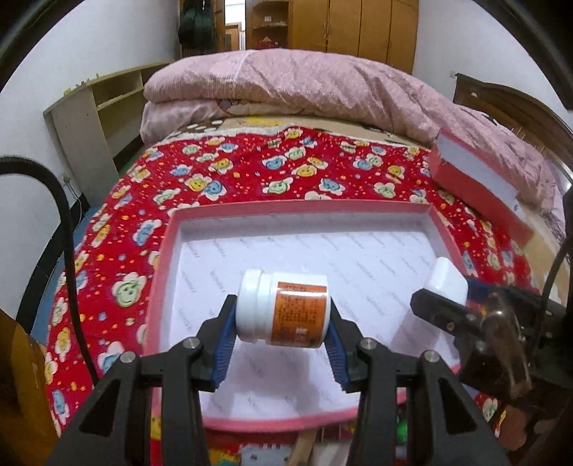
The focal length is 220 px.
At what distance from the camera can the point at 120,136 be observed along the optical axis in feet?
4.06

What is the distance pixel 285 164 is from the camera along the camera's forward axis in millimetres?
319

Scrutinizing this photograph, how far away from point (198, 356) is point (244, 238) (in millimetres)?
148

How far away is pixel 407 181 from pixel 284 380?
0.36m

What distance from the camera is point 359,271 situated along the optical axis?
193 millimetres

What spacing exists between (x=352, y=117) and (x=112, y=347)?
70.3 cm

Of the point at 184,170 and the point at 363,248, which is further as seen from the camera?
the point at 184,170

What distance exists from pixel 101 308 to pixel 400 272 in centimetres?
29.8

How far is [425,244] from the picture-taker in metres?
0.21

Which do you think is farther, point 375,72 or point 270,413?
point 375,72

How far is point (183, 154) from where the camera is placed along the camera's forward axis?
0.36m

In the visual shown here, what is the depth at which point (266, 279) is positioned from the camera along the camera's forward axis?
10.1 centimetres

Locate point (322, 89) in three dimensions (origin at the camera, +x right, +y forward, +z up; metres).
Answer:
(0.126, 0.489, 0.433)

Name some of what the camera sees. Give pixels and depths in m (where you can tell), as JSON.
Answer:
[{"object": "white jar", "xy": [285, 309], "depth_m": 0.093}, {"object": "folded pink quilt", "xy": [286, 82], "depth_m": 0.487}, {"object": "red blanket", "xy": [250, 168], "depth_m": 0.313}, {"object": "shallow pink box", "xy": [168, 237], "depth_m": 0.175}, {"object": "lid", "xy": [480, 179]}]

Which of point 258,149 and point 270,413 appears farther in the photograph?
point 258,149

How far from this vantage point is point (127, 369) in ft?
0.18

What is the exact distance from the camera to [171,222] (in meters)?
0.18

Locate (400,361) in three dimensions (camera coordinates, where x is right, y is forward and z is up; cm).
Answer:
(4.7, 6.6, -4.5)
